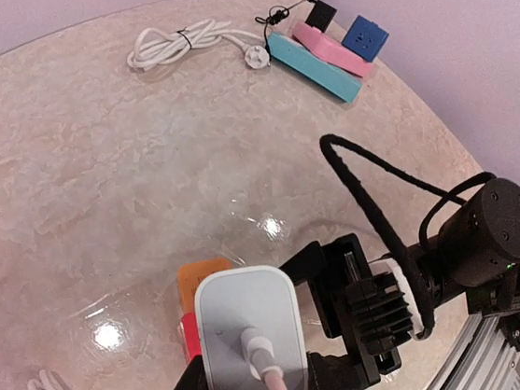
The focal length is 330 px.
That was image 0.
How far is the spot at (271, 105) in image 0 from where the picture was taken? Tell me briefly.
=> The depth is 43.9 centimeters.
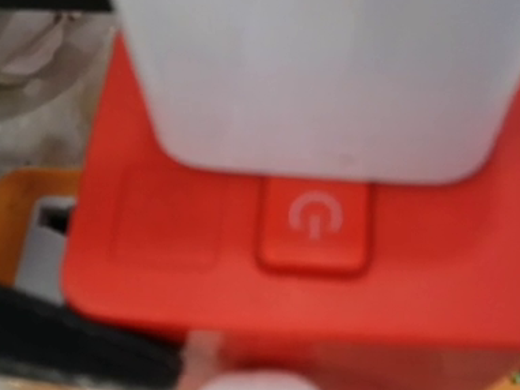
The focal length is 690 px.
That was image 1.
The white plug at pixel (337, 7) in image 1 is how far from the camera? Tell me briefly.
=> 5.5 centimeters from the camera.
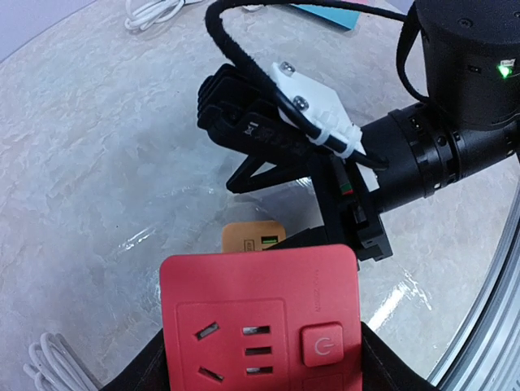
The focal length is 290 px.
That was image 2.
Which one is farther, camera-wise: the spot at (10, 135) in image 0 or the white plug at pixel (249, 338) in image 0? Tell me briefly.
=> The spot at (10, 135) in image 0, I'd say.
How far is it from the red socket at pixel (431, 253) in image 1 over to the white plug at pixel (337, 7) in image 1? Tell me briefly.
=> roughly 3.2 centimeters
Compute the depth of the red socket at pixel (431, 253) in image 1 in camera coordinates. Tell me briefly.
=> 7.5 centimeters.
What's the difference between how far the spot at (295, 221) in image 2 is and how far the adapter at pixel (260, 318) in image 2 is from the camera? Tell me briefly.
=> 18.0 centimeters more distance.
